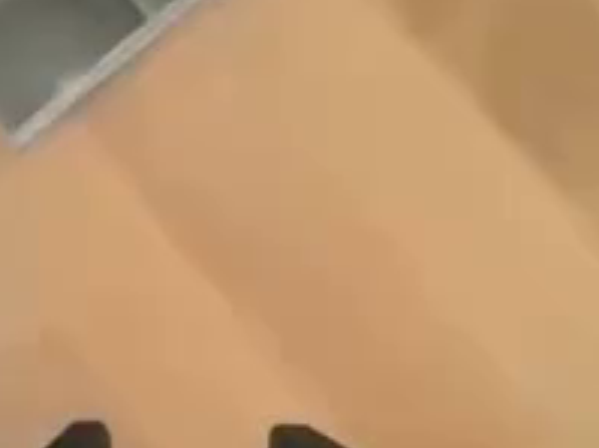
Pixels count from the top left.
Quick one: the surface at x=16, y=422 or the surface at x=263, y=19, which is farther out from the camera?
surface at x=263, y=19
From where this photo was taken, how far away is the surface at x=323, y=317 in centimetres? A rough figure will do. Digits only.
28
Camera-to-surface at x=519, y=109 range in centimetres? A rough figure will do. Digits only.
31
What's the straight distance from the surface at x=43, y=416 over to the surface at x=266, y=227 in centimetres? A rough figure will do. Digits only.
8
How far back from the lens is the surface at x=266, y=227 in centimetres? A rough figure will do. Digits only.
29
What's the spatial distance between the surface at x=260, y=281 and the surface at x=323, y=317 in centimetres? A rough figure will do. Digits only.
2
